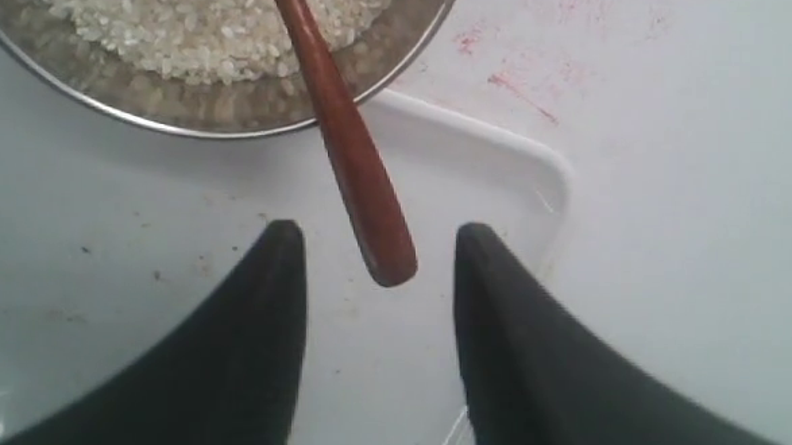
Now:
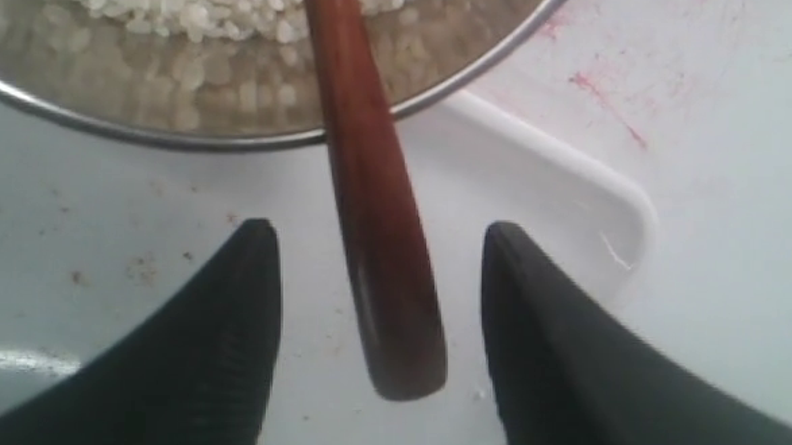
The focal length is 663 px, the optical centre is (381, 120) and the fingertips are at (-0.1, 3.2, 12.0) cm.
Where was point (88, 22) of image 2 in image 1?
[161, 83]
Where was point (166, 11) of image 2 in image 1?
[208, 68]
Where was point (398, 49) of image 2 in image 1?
[357, 70]
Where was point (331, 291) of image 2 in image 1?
[344, 266]
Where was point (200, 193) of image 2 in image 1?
[238, 200]
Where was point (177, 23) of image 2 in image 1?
[215, 75]
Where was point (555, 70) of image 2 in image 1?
[477, 75]
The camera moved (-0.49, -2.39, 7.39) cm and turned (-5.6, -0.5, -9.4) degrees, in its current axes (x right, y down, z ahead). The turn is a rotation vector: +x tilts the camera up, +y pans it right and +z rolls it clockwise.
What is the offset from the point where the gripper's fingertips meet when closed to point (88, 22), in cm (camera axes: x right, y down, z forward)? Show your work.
Same point in image 1: (161, 83)
Lens distortion: small
Corrected for the turn = (161, 83) rotated by (5.6, 0.5, 9.4) degrees = (179, -18)
Disparity in x = 179 − 88 = 91 px
Pixels from centre = 179 − 381 = -202 px
Depth = (focal length × move right − pixels from centre × move ahead) ÷ disparity = (663 × (-0.49) − (-202) × 7.39) ÷ 91 = (-324.87 − (-1492.78)) ÷ 91 = 1167.91 ÷ 91 = 12.8 cm
Right of the camera = (x − centre x) × depth ÷ focal length = (88 − 381) × 12.8 ÷ 663 = -5.7 cm
Down from the camera = (y − centre y) × depth ÷ focal length = (22 − 120) × 12.8 ÷ 663 = -1.9 cm
Offset = (right, down, depth) − fingertips = (-5.7, -1.9, 12.8) − (-0.1, 3.2, 12.0) = (-5.6, -5.1, 0.8) cm
If I closed now, would that point be between the fingertips? no
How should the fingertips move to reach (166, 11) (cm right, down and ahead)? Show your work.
Same point in image 1: (208, 68)
Lens distortion: small
Corrected for the turn = (208, 68) rotated by (5.6, 0.5, 9.4) degrees = (228, -25)
Disparity in x = 228 − 166 = 62 px
Pixels from centre = 228 − 381 = -153 px
Depth = (focal length × move right − pixels from centre × move ahead) ÷ disparity = (663 × (-0.49) − (-153) × 7.39) ÷ 62 = (-324.87 − (-1130.67)) ÷ 62 = 805.8 ÷ 62 = 13.0 cm
Right of the camera = (x − centre x) × depth ÷ focal length = (166 − 381) × 13.0 ÷ 663 = -4.2 cm
Down from the camera = (y − centre y) × depth ÷ focal length = (11 − 120) × 13.0 ÷ 663 = -2.1 cm
Offset = (right, down, depth) − fingertips = (-4.2, -2.1, 13.0) − (-0.1, 3.2, 12.0) = (-4.1, -5.3, 1.0) cm
If I closed now, would that point be between the fingertips? no
